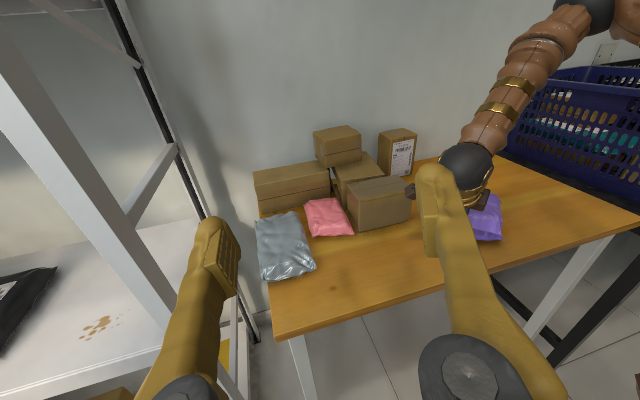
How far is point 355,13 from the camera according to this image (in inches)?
26.17

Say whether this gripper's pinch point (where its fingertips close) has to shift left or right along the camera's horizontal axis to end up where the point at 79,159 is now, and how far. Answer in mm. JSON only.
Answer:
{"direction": "left", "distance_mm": 277}

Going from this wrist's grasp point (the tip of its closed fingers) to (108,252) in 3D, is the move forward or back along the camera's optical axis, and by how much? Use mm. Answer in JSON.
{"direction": "forward", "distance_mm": 190}

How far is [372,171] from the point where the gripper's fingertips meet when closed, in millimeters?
598

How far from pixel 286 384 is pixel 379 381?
384 millimetres

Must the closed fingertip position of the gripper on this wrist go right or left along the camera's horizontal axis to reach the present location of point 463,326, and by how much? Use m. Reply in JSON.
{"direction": "right", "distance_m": 0.033}

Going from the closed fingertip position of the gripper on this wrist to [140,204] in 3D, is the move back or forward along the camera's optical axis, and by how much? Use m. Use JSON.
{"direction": "forward", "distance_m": 0.264}

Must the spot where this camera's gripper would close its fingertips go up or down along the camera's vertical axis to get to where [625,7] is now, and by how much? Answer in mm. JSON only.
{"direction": "up", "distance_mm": 245}

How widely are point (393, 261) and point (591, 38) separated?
116.7cm

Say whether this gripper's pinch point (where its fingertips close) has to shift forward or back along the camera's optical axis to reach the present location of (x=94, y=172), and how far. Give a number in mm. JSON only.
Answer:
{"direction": "forward", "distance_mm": 167}

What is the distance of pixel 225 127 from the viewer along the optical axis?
2.377 feet

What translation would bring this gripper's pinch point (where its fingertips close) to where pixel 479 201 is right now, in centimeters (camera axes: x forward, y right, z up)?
(29.0, 27.6, 0.4)

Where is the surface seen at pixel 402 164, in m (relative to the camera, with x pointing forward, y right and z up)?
(0.844, 0.284, 0.122)

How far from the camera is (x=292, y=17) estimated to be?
0.632m

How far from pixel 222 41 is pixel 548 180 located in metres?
1.047

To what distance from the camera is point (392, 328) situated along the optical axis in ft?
3.866

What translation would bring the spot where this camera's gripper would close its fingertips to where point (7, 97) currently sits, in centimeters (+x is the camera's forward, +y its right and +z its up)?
(8.7, -28.4, 10.0)

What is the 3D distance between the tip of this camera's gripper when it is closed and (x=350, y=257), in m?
0.468

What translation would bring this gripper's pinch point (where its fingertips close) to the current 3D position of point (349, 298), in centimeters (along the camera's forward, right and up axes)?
(35.5, 5.9, -19.0)

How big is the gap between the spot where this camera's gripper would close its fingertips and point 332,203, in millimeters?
586
